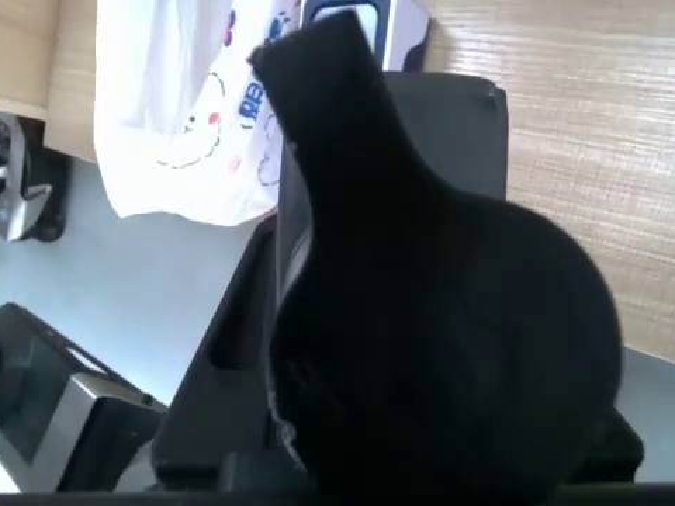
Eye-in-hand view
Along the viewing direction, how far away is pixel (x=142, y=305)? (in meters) 1.806
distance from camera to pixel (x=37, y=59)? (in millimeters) 755
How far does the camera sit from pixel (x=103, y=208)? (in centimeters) 197.2
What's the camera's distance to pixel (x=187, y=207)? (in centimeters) 45.9
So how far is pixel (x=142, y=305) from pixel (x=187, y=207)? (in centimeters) 150.8
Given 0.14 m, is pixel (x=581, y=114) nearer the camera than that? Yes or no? No
